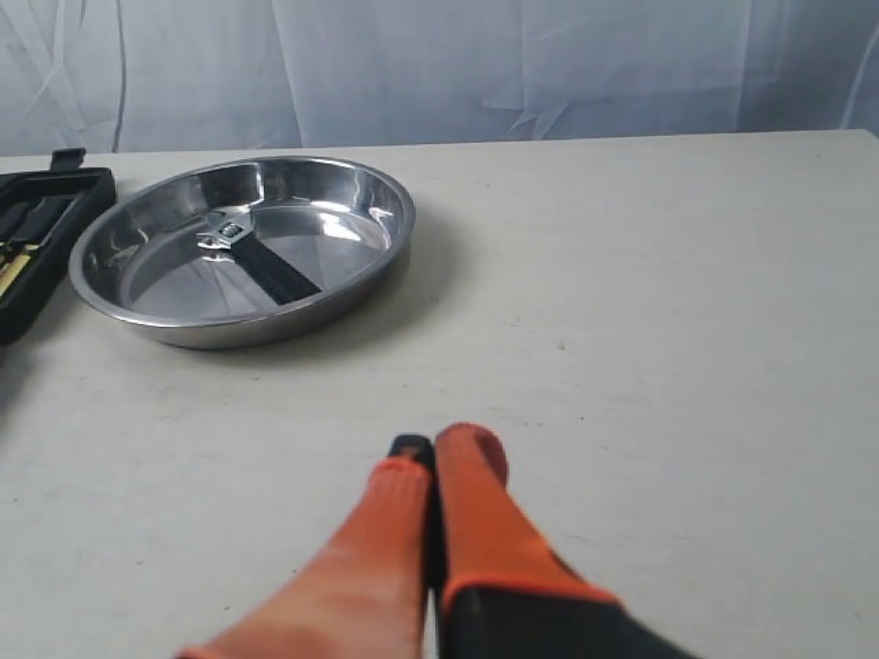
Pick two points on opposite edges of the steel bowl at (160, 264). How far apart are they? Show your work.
Actual size ~ 21.3 cm
Opposite edges: (75, 287), (413, 219)
Size in pixels = sqrt((413 - 75)**2 + (287 - 219)**2) = 345 px
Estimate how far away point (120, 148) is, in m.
0.77
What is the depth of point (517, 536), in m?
0.08
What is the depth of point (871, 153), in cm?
58.5
